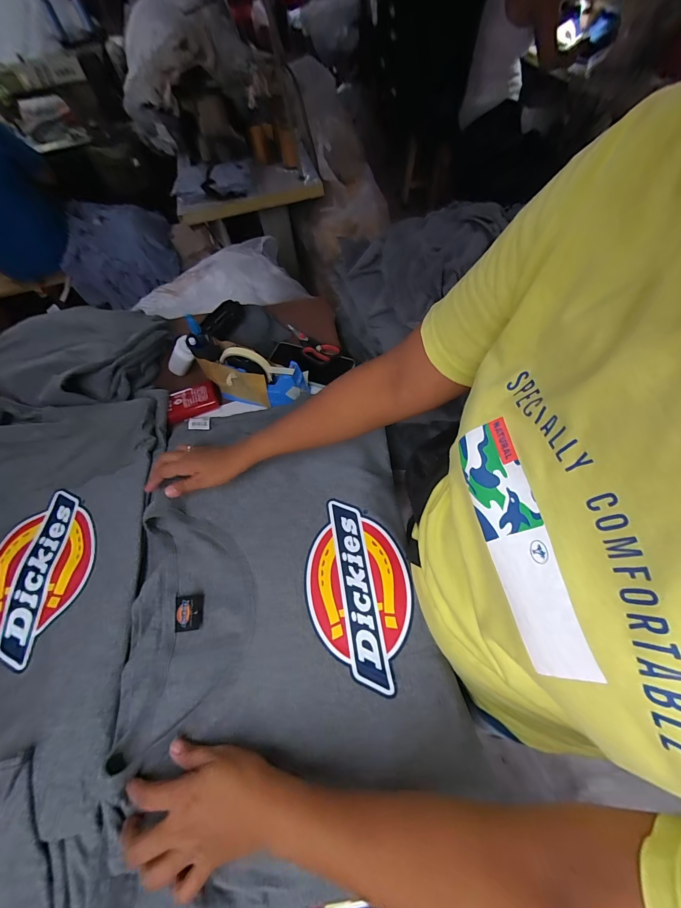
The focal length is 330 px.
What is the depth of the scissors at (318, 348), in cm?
65.5
